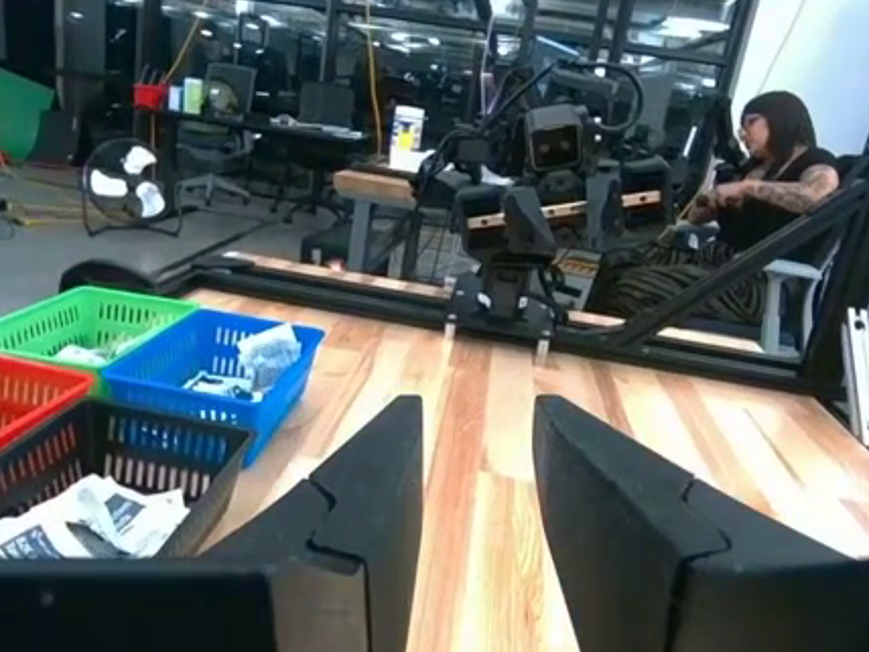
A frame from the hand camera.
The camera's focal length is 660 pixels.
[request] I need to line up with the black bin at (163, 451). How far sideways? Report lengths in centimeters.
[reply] left 16.6cm
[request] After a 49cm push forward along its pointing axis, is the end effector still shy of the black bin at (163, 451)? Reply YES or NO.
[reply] NO
